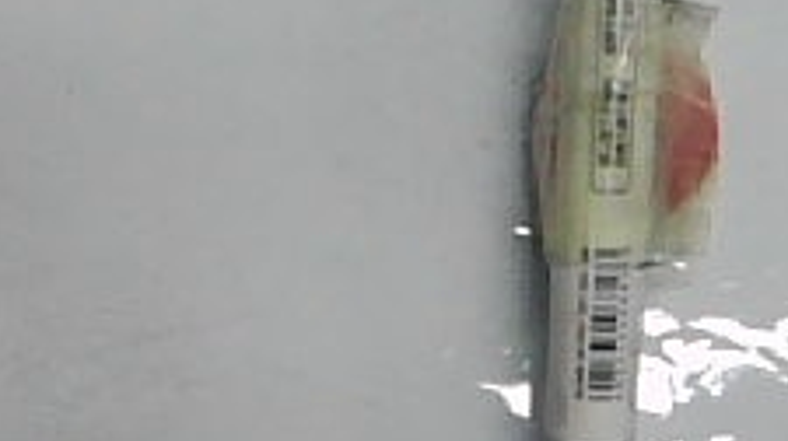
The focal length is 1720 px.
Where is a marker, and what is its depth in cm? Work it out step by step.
Position in the image: (600, 176)
Edges: (545, 147), (654, 152)
Apparent span = √((654 − 545)² + (152 − 147)²) = 109 px
Real span ≈ 1.7 cm
Depth = focal length × real span / apparent span = 1720 × 1.7 / 109 = 26.8 cm
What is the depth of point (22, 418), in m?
0.28
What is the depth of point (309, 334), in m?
0.28
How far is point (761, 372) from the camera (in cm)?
29.1
